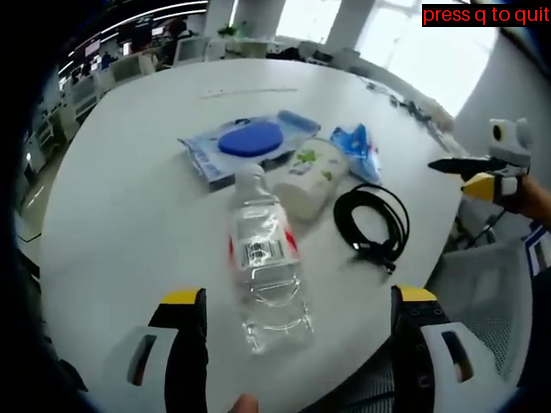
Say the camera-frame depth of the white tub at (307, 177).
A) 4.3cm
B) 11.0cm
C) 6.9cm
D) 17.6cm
D
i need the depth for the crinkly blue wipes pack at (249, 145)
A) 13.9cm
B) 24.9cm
B
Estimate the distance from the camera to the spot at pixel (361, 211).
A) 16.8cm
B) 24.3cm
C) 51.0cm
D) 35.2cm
B
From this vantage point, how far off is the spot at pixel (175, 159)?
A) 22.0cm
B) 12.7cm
A
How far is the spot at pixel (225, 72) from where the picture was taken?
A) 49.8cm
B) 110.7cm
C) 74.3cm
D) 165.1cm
A
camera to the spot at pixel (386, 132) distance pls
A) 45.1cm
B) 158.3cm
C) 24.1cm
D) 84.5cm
A
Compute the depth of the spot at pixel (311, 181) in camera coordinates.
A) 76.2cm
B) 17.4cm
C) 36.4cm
B
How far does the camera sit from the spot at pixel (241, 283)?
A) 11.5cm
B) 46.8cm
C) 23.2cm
A
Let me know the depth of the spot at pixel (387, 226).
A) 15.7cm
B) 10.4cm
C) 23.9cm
C
